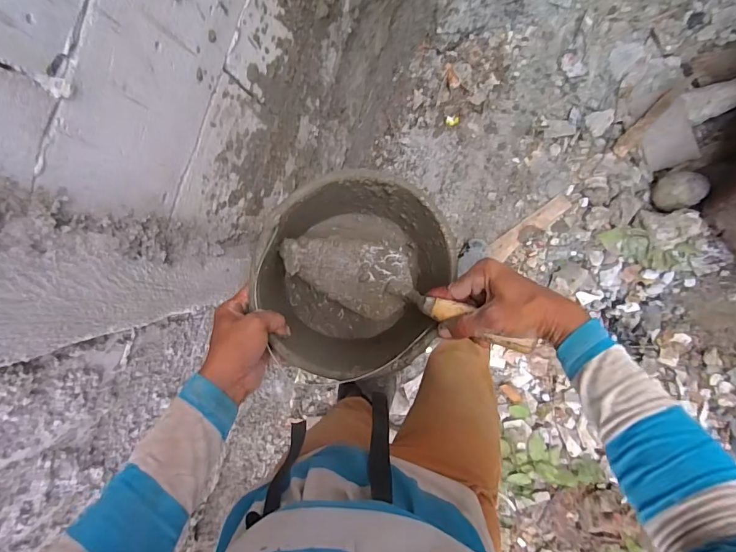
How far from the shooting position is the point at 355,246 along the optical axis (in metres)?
0.51

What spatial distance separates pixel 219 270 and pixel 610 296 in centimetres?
106.8

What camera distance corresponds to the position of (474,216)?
124.0cm

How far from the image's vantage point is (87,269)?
373mm

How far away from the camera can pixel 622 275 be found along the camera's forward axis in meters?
1.19

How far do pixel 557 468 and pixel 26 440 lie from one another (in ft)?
4.13

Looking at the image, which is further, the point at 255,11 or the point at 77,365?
the point at 255,11

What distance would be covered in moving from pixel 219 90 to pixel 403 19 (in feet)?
2.91

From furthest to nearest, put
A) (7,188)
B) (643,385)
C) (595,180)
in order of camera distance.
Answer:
(595,180) > (643,385) > (7,188)

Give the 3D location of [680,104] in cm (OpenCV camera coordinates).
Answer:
(81.9, -45.1, 113.6)

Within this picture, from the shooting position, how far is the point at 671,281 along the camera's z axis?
3.839 feet

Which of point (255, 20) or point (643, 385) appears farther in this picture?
point (255, 20)

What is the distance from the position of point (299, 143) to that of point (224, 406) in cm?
57.9

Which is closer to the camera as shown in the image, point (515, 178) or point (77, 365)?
point (77, 365)

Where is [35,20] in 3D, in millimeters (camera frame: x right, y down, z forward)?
(-225, -172, 272)

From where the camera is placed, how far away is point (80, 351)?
439 mm

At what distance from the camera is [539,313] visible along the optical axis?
1.358 ft

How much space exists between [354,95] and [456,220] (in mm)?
459

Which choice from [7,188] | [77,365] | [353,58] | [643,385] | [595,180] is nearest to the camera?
[7,188]

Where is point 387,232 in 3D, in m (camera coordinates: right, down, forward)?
(0.027, -0.062, 0.600)

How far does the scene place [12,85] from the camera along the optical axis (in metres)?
0.27

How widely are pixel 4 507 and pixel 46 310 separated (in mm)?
247

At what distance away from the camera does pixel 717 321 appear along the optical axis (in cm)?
114.4
